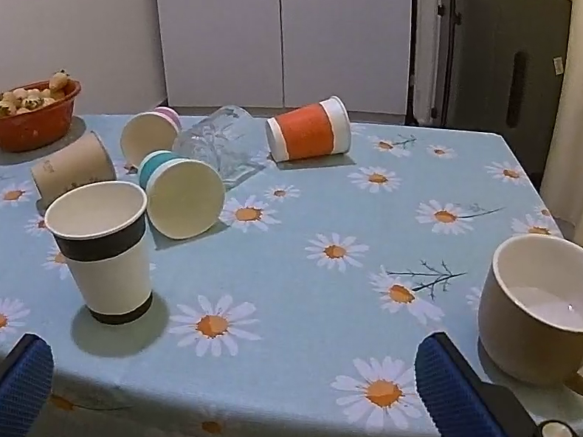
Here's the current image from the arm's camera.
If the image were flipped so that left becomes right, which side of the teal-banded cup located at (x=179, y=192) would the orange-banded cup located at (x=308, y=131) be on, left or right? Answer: left
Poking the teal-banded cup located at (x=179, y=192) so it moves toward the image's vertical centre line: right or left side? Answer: left
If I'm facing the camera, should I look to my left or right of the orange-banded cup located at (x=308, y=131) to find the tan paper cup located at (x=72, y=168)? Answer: right
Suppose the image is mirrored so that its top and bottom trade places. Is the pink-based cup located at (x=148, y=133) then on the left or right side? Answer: left
